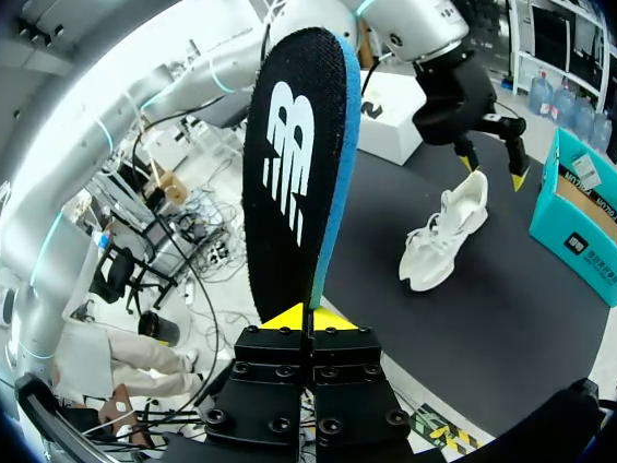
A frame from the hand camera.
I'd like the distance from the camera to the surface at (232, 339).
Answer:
1362 millimetres
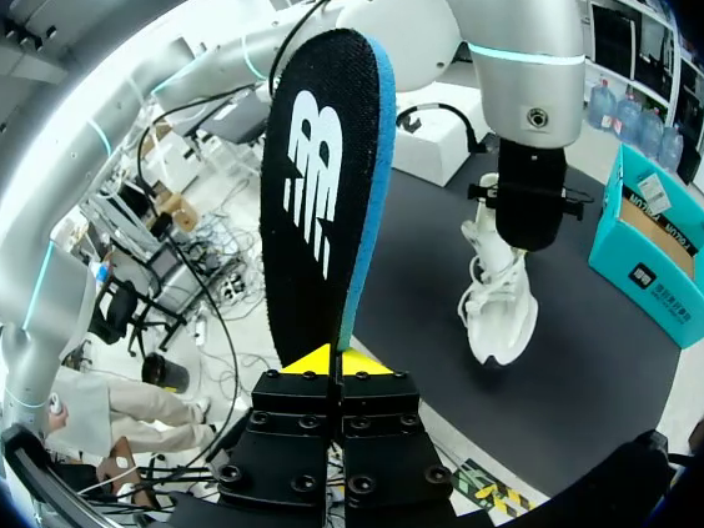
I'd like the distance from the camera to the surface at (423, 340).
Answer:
456 millimetres
